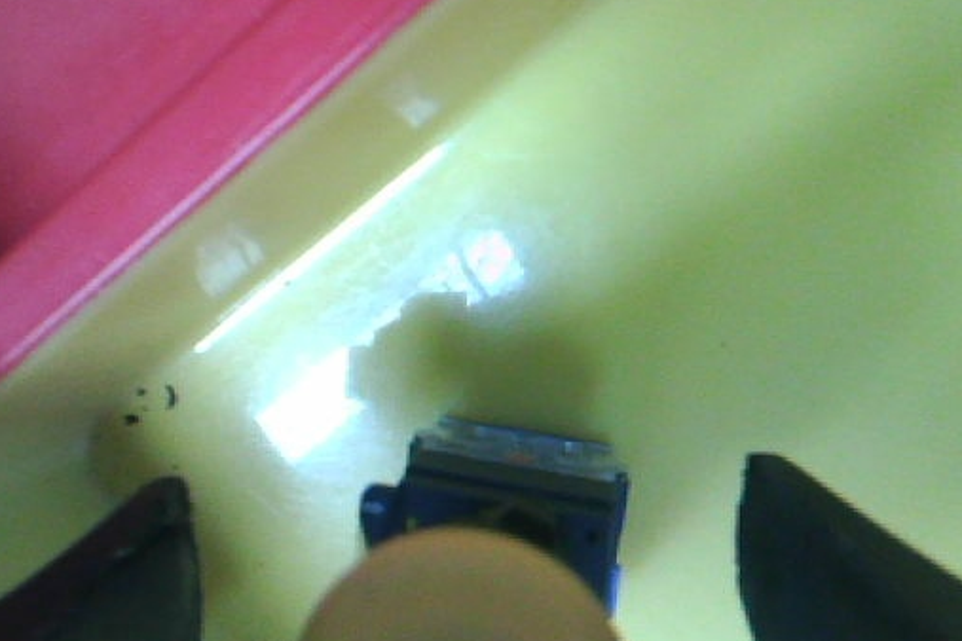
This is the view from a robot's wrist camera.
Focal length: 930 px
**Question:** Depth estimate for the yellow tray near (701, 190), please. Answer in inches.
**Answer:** 5.9 inches

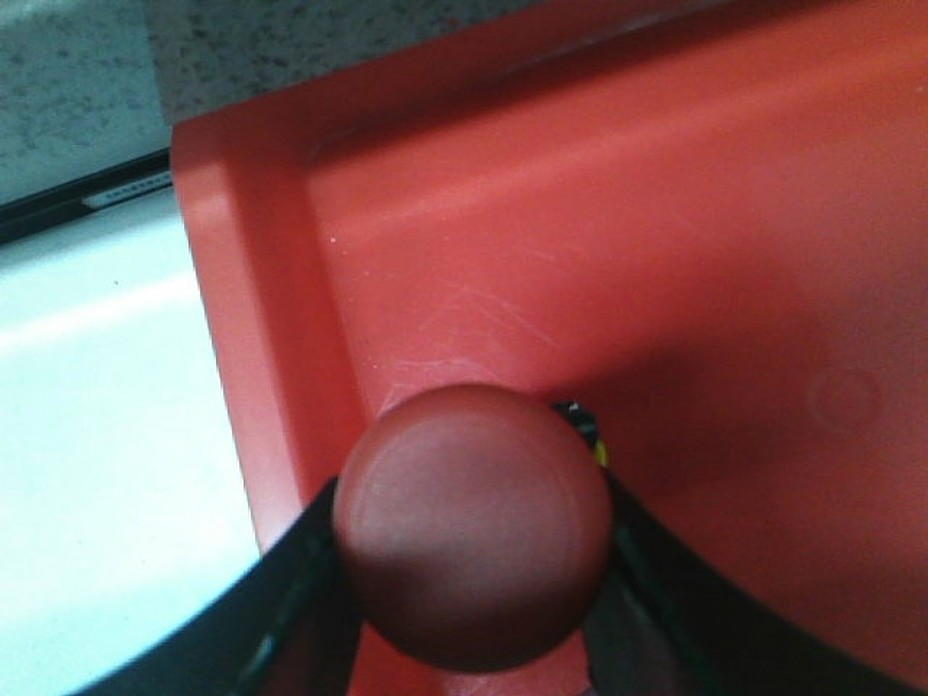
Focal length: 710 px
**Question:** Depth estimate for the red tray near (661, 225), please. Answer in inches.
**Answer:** 6.6 inches

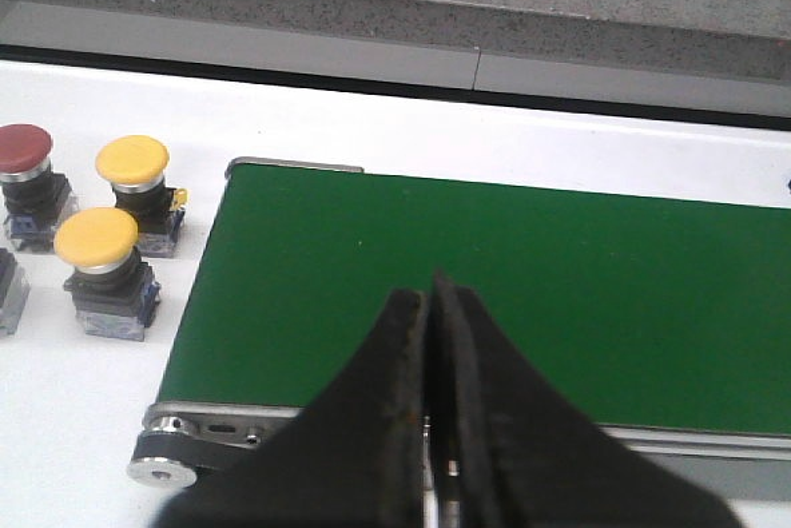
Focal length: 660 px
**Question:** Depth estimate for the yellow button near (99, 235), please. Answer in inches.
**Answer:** 13.1 inches

